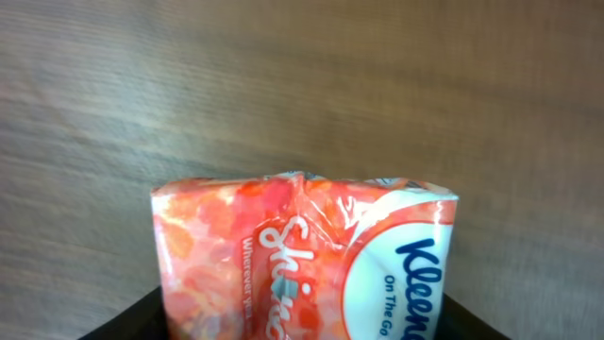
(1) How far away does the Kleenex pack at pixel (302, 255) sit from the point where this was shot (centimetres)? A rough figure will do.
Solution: 7 centimetres or so.
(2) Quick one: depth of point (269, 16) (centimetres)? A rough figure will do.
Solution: 14 centimetres.
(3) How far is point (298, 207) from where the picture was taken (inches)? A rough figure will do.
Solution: About 3 inches from the camera.
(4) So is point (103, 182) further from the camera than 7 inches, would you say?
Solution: nope
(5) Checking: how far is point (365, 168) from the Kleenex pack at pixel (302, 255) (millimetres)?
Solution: Straight line: 67 millimetres.
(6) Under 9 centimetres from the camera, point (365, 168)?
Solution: nope
